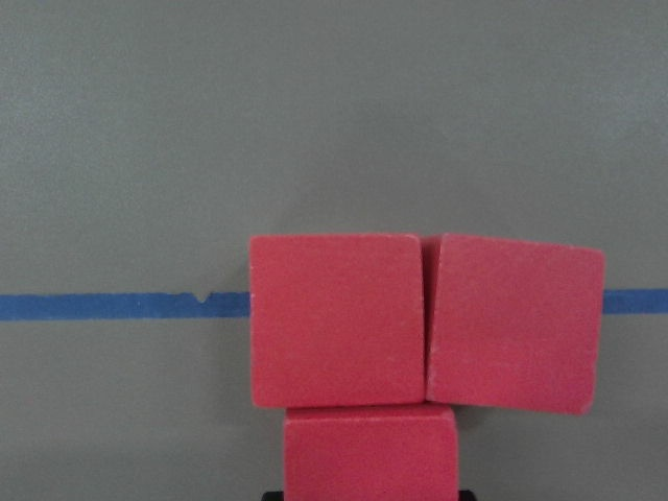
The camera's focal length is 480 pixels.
**Is the corner block at (335, 318) farther from the camera than point (657, 454), or is it the other way around?**
point (657, 454)

**Guess how far point (154, 90) is from the lens.**
approx. 19.0 centimetres

**Camera-to-point (205, 84) range?**
approx. 19.1 centimetres

**distance camera point (416, 145)**
approx. 19.5 centimetres

**what depth is point (123, 453) at**
approx. 18.7 centimetres

**Please report the distance between the lens and point (389, 200).**
approx. 19.4 centimetres

